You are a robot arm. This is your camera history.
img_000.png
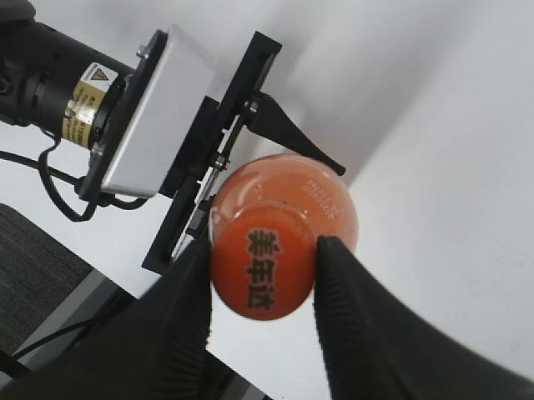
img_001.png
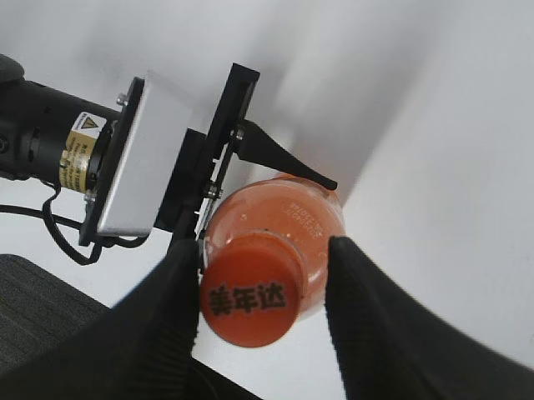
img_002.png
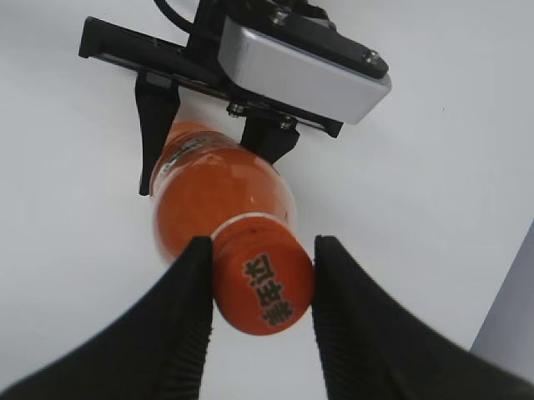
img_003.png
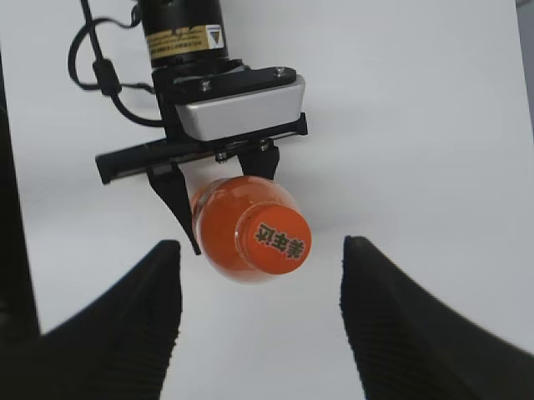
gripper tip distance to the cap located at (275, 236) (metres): 0.053
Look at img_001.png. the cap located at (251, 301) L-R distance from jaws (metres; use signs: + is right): -0.004
